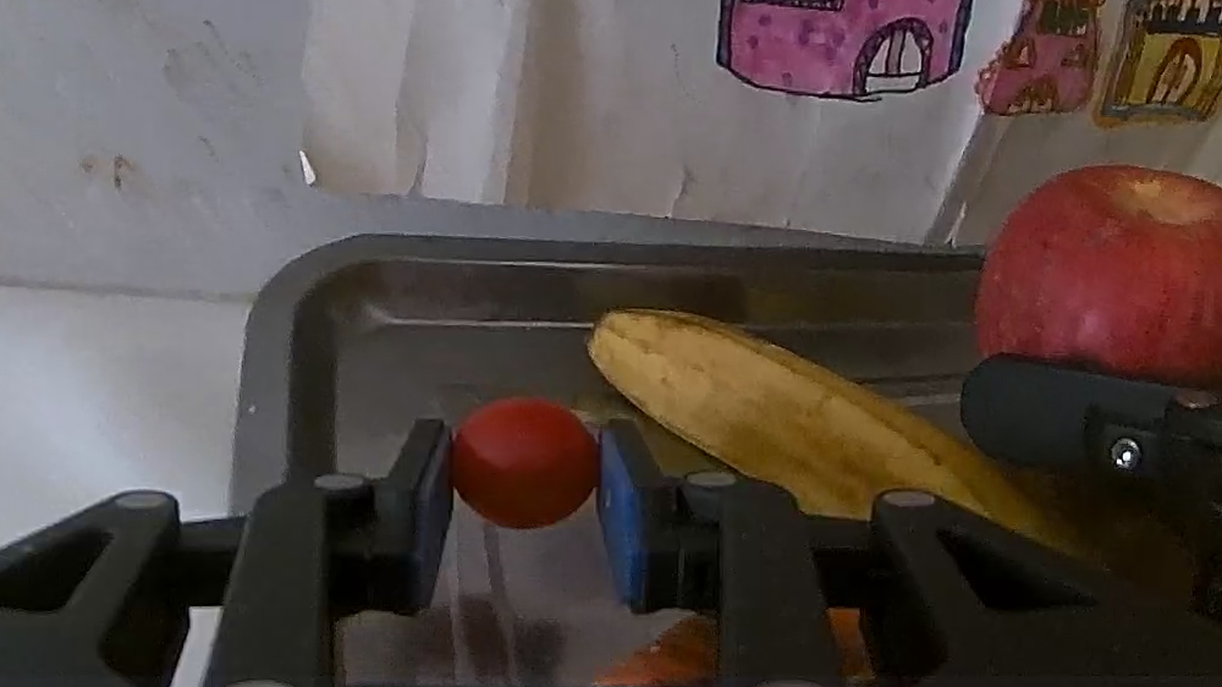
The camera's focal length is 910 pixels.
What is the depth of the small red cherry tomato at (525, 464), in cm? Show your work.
Actual span ≈ 2.2 cm
Endpoints: (525, 397), (525, 529)
Apparent span = 529 - 397 = 132 px
Distance from the camera = focal length × actual span / apparent span = 910 × 2.2 / 132 = 15.2 cm
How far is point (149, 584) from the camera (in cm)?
7.8
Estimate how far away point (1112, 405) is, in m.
0.122
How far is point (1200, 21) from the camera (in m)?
0.245
